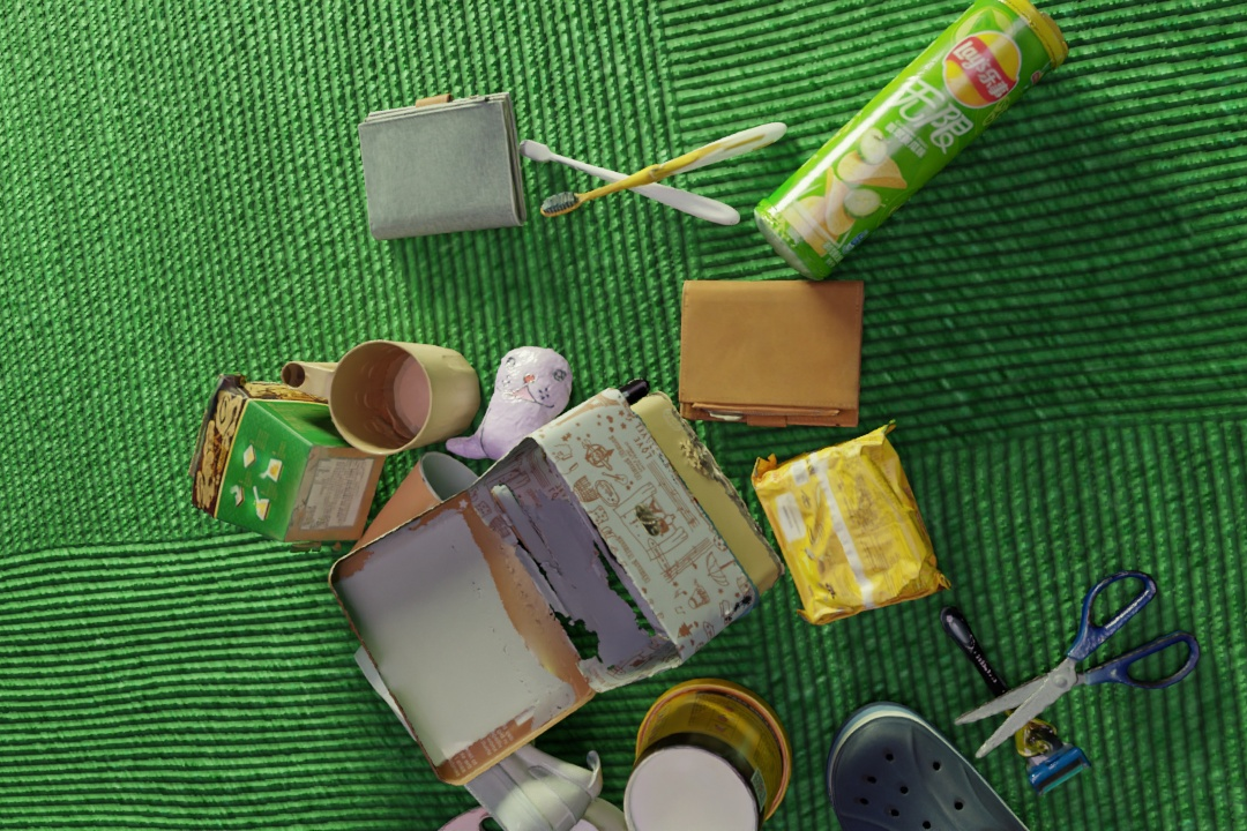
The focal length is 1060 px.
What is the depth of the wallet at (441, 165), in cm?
83.4
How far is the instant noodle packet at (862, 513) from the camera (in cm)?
76.0
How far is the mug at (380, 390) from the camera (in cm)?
82.1
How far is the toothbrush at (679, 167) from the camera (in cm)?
78.4
